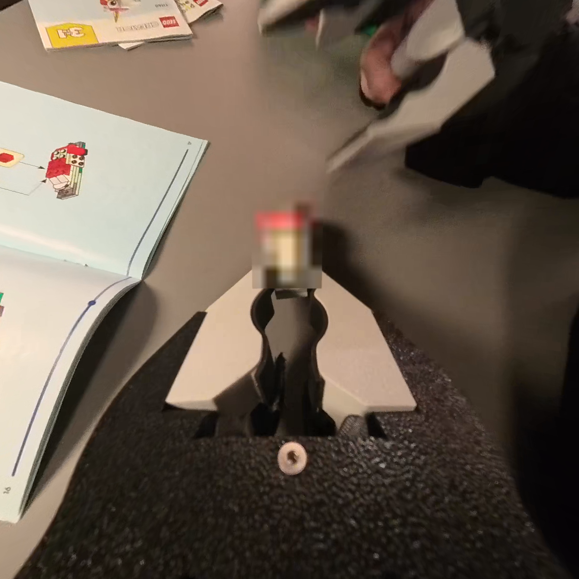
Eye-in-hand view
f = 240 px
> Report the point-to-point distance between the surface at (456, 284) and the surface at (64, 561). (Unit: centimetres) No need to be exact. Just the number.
23
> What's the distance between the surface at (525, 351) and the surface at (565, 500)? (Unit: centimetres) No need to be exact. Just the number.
9
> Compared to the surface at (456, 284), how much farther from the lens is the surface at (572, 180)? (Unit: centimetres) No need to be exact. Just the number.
4
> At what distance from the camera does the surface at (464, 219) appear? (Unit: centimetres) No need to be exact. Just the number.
21
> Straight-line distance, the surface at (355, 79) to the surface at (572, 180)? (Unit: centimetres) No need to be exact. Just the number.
23
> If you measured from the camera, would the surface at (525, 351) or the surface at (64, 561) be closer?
surface at (64, 561)
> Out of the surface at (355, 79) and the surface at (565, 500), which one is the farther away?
surface at (355, 79)
